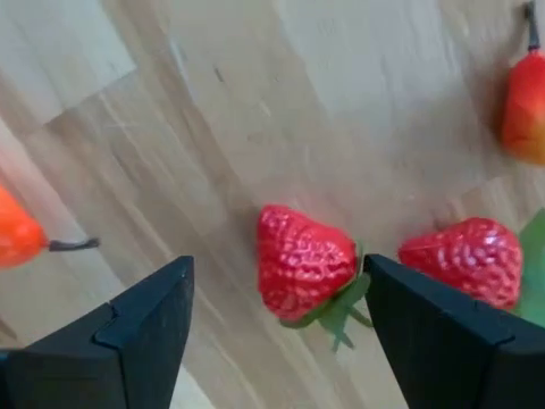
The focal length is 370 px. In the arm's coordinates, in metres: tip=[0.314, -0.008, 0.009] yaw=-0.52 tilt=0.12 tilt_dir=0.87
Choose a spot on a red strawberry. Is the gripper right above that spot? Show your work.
Red strawberry: at (301, 264)
Spot straight below the gripper: (285, 267)
Error right in the image ≈ 0.004 m
Error up in the image ≈ 0.003 m
Image right, in the arm's axes = (cos(yaw), sin(yaw)) = (cos(-0.52), sin(-0.52)) = (0.868, -0.497)
Image up, in the arm's axes = (-sin(yaw), cos(yaw)) = (0.497, 0.868)
Move = error right × image right + error up × image up = 0.004 × (0.868, -0.497) + 0.003 × (0.497, 0.868) = (0.005, 0.001) m
Target = tip + move = (0.314, -0.008) + (0.005, 0.001) = (0.319, -0.007) m
Length of the move = √(0.005² + 0.001²) = 0.005 m
Lined up (within 0.02 m)? 0.005 < 0.02, so yes
